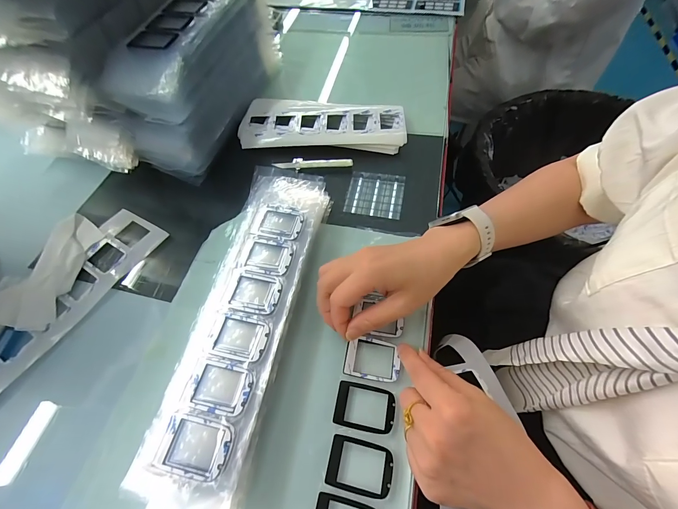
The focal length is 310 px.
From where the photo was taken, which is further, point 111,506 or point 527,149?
point 527,149

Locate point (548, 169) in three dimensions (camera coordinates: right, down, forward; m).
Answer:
(0.234, -0.095, 0.341)

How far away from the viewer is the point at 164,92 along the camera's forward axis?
325mm

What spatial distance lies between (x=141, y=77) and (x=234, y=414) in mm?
356

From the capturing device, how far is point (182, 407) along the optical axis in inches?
9.36

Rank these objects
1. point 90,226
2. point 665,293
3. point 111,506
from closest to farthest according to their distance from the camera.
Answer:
point 665,293, point 111,506, point 90,226

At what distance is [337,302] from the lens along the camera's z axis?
262 mm

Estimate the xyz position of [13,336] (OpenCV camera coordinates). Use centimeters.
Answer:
(-33.5, 8.5, 31.6)

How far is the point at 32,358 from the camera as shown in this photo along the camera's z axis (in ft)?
1.015

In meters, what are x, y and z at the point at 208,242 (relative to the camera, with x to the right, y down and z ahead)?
(-0.159, -0.015, 0.373)

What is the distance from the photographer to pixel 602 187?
0.292 m

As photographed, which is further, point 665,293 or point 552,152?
point 552,152

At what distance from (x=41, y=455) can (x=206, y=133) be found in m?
0.378

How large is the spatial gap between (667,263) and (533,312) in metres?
0.233

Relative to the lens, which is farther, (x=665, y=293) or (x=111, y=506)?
(x=111, y=506)

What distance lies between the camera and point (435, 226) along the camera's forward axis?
11.94 inches

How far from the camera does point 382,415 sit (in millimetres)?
264

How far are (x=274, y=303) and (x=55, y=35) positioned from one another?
0.352 metres

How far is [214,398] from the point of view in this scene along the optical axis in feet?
0.786

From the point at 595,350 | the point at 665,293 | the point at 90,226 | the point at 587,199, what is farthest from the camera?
the point at 90,226

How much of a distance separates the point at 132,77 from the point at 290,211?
0.227m

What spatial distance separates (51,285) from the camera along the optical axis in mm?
340

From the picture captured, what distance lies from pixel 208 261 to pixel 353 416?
0.769 ft
